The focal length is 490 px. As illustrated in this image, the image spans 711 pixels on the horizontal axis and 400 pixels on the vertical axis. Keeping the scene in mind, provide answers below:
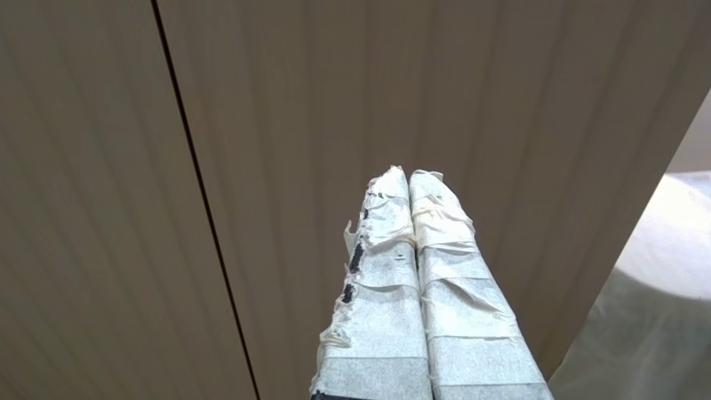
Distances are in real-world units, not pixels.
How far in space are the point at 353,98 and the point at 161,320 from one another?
40.4 centimetres

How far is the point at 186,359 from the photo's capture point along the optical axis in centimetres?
67.0

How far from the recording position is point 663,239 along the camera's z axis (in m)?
0.635

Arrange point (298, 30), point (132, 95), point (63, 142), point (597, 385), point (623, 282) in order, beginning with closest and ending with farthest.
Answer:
point (298, 30), point (132, 95), point (63, 142), point (623, 282), point (597, 385)

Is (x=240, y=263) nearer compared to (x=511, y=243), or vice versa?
(x=511, y=243)

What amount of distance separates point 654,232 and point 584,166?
317mm

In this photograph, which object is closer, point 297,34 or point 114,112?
point 297,34

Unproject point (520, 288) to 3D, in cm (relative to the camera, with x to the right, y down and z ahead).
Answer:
(17.9, 9.7, 52.2)

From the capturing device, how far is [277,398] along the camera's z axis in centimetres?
72.3

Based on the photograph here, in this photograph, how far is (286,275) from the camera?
53.8 centimetres

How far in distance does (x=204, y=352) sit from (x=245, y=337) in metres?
0.074

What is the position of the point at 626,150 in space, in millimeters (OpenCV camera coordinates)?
(224, -41, 399)

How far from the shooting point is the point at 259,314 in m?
0.589

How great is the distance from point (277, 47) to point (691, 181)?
2.357 feet

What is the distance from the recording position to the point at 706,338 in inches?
22.64

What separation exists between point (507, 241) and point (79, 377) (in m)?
0.654

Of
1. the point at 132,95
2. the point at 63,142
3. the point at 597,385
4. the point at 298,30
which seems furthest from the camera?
the point at 597,385

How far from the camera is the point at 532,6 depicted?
0.334 meters

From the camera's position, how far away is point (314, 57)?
372 millimetres

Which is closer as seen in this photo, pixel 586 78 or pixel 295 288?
pixel 586 78

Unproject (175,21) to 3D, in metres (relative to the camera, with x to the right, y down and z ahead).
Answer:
(-0.131, -0.129, 0.363)

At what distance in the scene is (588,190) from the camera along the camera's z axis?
430 mm

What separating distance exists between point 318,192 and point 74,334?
434 millimetres
